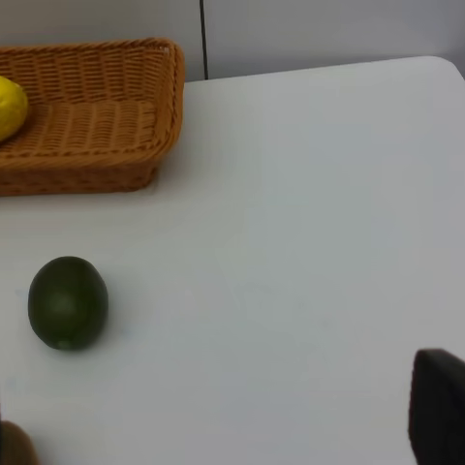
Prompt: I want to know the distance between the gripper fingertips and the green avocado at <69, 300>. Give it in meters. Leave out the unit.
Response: 0.302

